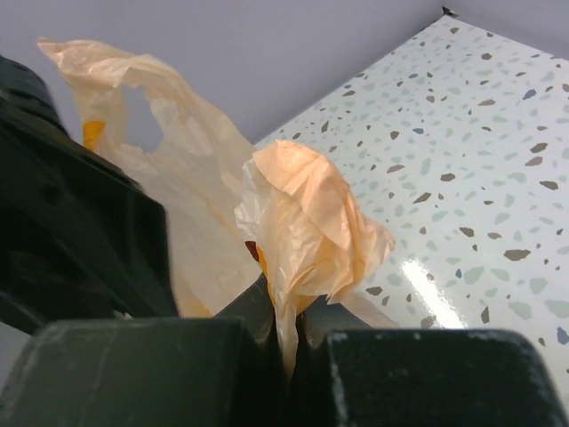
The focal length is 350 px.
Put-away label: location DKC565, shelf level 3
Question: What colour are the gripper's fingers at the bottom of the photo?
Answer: The gripper's fingers are black.

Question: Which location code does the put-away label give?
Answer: DKC565

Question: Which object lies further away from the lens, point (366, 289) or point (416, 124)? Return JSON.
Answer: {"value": "point (416, 124)"}

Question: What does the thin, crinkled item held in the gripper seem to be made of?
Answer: It seems to be made of thin, translucent plastic.

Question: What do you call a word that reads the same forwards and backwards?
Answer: A palindrome

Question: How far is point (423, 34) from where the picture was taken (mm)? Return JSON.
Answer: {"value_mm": 686}

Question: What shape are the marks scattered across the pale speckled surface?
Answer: They are irregular, rounded blobs like little pebbles.

